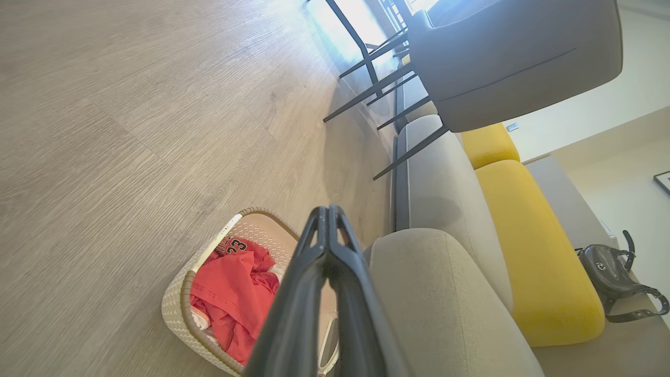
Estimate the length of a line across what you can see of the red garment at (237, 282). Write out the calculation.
True size ≈ 17.1 cm
Opposite edges: (214, 334), (255, 243)
Size in the image = sqrt((255 - 214)^2 + (334 - 243)^2) = 100 px
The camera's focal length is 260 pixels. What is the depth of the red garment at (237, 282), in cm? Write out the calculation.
Distance from the camera = focal length * true size / size in the image = 260 * 17.1 / 100 = 44.5 cm
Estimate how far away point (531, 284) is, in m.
1.25
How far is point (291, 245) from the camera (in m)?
0.51
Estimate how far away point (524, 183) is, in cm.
170.1
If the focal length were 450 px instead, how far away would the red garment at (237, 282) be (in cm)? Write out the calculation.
Distance from the camera = focal length * true size / size in the image = 450 * 17.1 / 100 = 77.0 cm
